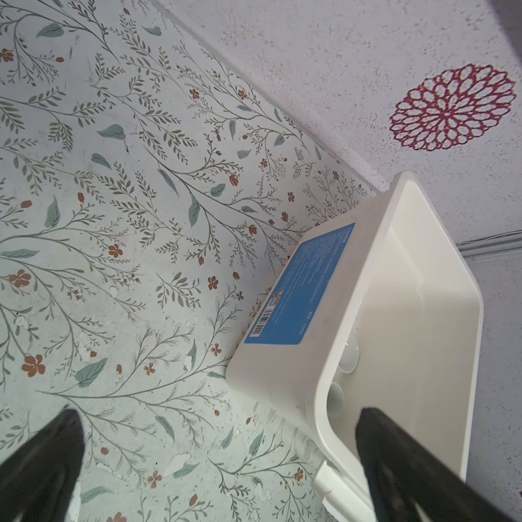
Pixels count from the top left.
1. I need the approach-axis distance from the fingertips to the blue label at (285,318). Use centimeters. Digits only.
21.6
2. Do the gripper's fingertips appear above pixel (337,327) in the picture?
no
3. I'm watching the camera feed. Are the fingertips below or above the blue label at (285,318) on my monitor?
below
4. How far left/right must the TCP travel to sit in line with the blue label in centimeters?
7.5 to the right
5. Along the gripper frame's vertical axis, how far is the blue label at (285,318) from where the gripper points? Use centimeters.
12.5 down
